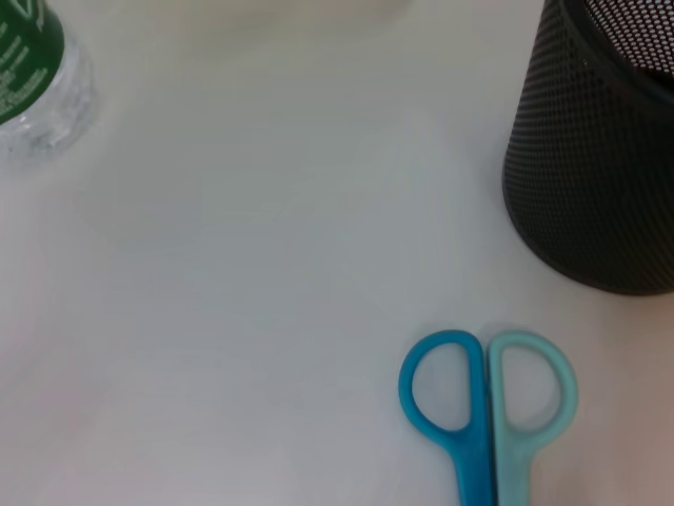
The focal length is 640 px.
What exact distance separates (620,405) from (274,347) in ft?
0.361

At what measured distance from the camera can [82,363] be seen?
22.1cm

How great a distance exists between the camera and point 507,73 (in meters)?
0.239

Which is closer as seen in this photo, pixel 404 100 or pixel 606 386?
pixel 606 386

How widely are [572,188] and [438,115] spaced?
0.275 ft

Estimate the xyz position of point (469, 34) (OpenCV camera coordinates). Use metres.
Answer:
(0.048, -0.084, 0.246)

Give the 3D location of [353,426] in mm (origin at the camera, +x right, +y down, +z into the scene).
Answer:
(3, 55, 203)

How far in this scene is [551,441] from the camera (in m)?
0.193

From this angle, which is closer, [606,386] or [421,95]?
[606,386]

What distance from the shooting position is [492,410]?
0.196 m

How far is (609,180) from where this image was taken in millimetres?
148

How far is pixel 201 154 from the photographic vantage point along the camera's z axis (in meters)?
0.243

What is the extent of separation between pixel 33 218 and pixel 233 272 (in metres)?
0.082

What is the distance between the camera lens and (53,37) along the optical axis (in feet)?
0.733

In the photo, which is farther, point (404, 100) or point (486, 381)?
point (404, 100)

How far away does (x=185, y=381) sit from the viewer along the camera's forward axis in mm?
214

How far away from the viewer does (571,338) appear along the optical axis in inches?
8.02

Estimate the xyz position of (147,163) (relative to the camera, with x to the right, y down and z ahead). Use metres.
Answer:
(-0.075, -0.034, 0.244)

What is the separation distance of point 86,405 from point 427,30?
185mm

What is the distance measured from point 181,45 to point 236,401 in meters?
0.145

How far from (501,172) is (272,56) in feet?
0.334
